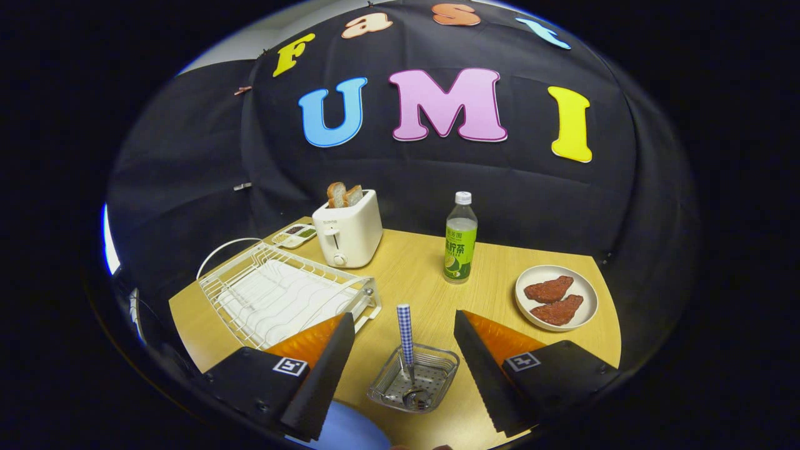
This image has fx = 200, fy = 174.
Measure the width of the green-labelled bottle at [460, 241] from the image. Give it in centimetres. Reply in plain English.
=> A grasp on the green-labelled bottle at [460, 241] requires a jaw opening of about 5.4 cm.
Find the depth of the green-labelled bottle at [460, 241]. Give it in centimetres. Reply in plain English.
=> The range from the camera to the green-labelled bottle at [460, 241] is 35.1 cm.
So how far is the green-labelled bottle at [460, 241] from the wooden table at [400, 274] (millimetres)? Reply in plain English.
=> Between the green-labelled bottle at [460, 241] and the wooden table at [400, 274], the distance is 170 mm.
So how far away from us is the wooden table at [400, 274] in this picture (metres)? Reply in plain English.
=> The estimated depth of the wooden table at [400, 274] from the camera is 0.447 m.
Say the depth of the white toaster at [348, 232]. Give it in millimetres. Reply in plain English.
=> The camera sees the white toaster at [348, 232] at a depth of 422 mm.
